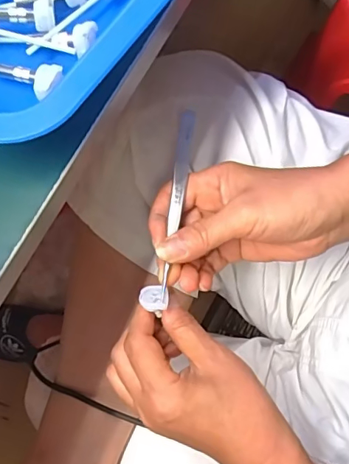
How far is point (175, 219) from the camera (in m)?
0.309
